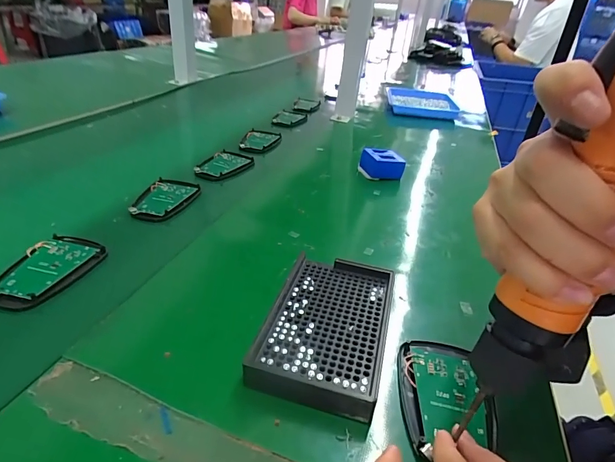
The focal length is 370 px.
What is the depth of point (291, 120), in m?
0.79
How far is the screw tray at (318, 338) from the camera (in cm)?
29.3
